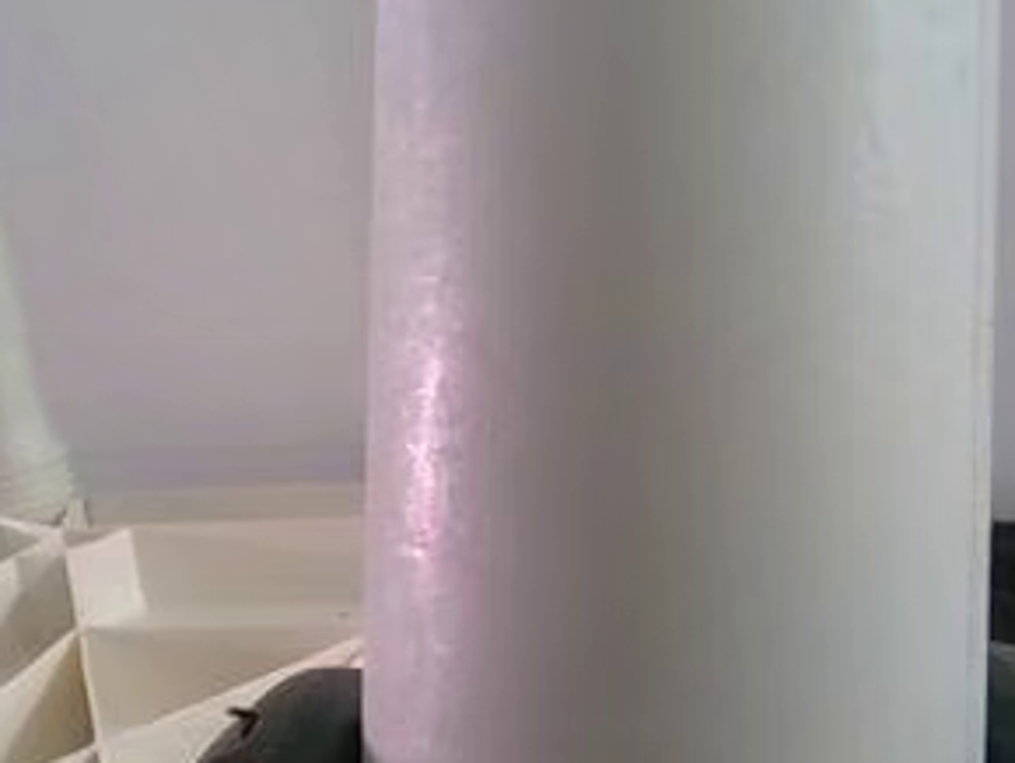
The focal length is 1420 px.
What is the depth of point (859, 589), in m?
0.065
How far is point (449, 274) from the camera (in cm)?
6.9
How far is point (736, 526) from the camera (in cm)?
6.4
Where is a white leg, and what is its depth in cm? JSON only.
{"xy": [684, 1], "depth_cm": 6.3}
